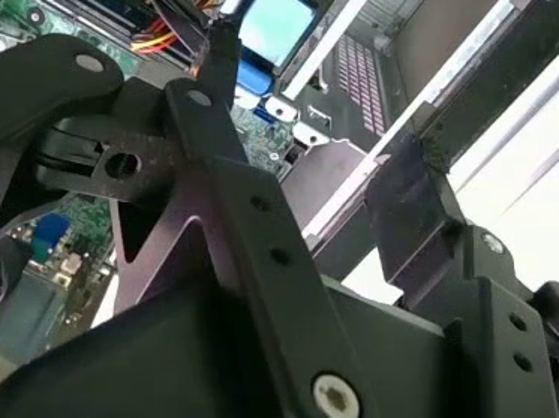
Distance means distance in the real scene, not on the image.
The segment joining the spot at pixel column 307, row 324 and the spot at pixel column 258, row 155 has a length of 34.5 cm.
Relative to the camera, the spot at pixel column 269, row 191 sits at a depth of 9.0 cm.
Seen from the camera, the spot at pixel column 186, row 414 lies at a depth of 6.3 cm.
Between the spot at pixel column 186, row 414 and the spot at pixel column 388, row 65, the distance is 30.9 cm.
From the viewpoint of this photo, the spot at pixel column 307, row 324 is 7.2 cm away.
